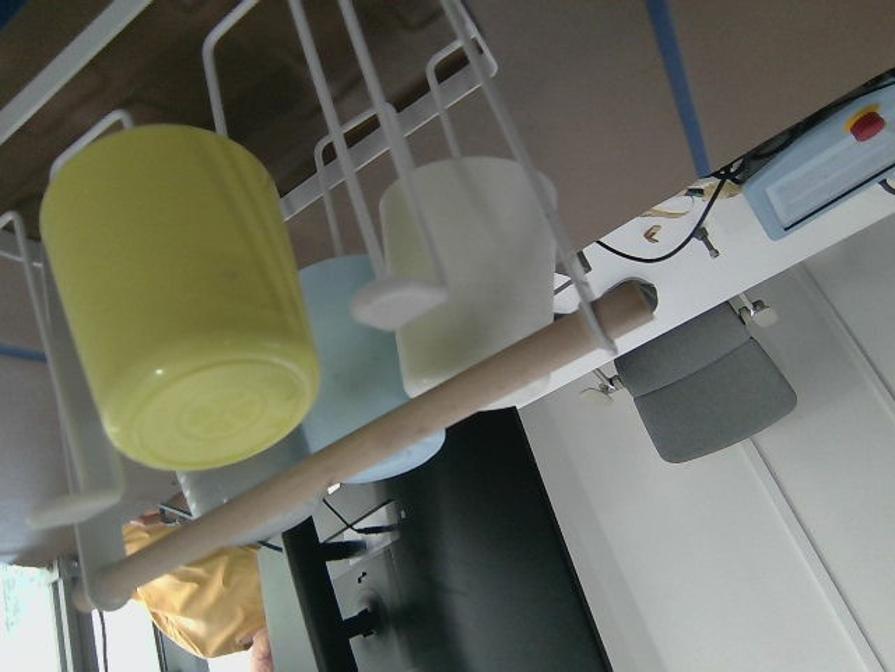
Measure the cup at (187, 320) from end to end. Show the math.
True span ~ 9.9 cm
Edge pixels: (137, 129), (225, 464)
Apparent span = sqrt((225 - 137)**2 + (464 - 129)**2) = 346 px
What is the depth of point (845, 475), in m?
2.025
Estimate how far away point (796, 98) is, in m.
0.442
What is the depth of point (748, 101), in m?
0.426
